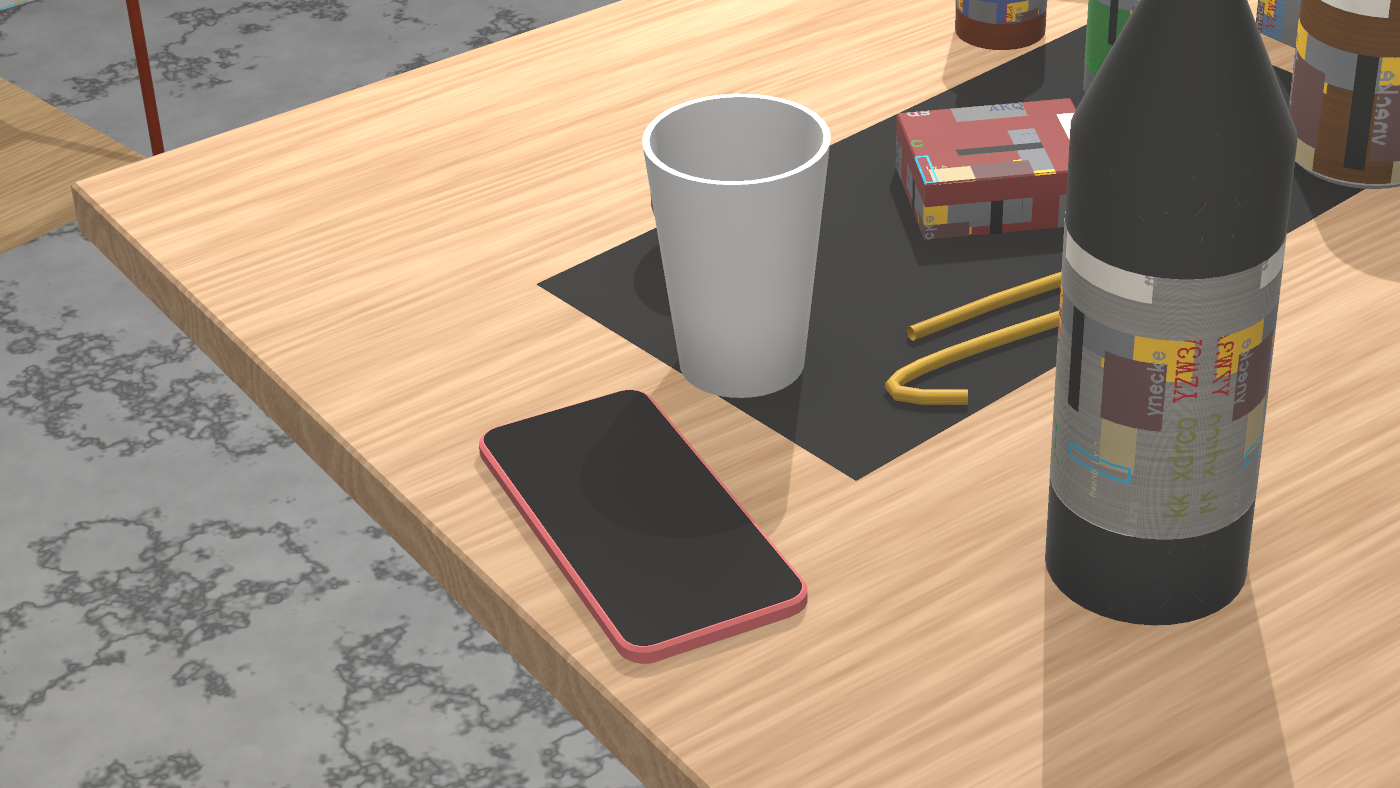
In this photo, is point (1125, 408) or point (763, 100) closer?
point (1125, 408)

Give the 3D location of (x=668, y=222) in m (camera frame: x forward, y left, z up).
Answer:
(1.021, 0.013, 0.069)

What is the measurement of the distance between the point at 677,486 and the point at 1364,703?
0.28 meters

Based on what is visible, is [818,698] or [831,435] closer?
[818,698]

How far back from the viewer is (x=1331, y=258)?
1.14 meters

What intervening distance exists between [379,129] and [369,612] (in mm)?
746

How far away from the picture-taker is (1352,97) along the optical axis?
45.74 inches

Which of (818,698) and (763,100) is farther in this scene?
(763,100)

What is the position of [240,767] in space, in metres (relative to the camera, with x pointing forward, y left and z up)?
(1.805, 0.327, -0.266)

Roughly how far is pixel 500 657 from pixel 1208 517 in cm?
105.3

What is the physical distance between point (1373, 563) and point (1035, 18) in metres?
0.45

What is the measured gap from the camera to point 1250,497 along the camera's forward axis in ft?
3.02

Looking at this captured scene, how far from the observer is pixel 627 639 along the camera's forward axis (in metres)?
0.92

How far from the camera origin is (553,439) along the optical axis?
1028mm

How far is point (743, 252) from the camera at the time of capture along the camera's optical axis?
39.89 inches

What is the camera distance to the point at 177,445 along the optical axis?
7.007 feet

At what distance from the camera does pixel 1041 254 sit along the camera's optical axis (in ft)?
3.77
